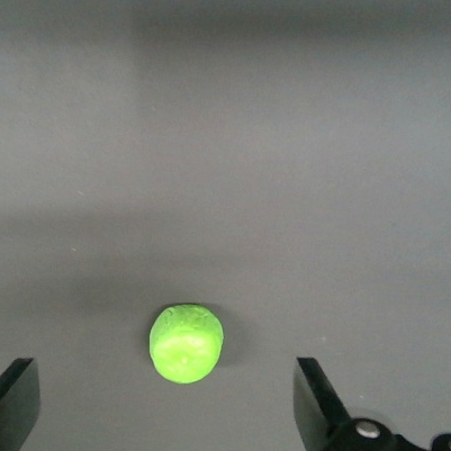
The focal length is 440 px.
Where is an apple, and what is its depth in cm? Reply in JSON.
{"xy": [187, 342], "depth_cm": 42.0}
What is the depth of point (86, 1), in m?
0.417
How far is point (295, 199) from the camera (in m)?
0.451
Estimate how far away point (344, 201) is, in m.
0.449
